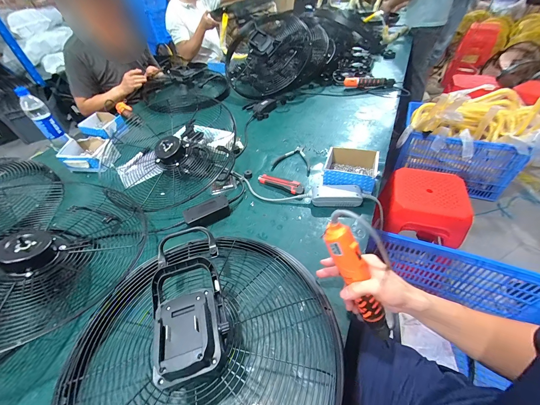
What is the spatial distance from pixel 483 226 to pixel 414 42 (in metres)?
1.218

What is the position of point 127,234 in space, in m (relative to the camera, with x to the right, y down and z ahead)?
(-0.370, 0.082, 0.615)

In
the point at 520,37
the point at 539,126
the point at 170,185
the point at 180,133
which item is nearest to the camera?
the point at 170,185

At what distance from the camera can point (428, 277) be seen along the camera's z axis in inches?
39.09

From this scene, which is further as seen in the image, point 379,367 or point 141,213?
point 141,213

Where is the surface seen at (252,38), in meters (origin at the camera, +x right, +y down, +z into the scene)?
(-0.074, -0.712, 1.028)

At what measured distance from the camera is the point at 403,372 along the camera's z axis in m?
0.467

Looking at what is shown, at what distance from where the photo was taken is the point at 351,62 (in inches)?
51.57

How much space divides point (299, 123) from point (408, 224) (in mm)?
581

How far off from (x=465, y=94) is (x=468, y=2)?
1.150m

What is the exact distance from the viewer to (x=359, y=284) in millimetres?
364

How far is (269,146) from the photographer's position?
840 mm

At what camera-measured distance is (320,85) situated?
1.155 meters

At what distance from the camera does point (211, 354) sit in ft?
1.052

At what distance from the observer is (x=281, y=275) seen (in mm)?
501

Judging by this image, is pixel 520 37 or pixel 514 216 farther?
pixel 520 37

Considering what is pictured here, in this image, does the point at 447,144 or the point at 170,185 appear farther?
the point at 447,144

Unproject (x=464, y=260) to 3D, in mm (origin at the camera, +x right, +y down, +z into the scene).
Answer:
(697, 209, 847)

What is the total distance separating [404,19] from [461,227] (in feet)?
4.870

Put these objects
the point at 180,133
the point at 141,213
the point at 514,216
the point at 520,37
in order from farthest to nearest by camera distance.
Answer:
the point at 520,37
the point at 514,216
the point at 180,133
the point at 141,213

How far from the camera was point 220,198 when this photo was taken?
2.074 ft

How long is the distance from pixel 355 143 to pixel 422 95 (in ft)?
6.823

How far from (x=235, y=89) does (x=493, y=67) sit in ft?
7.274
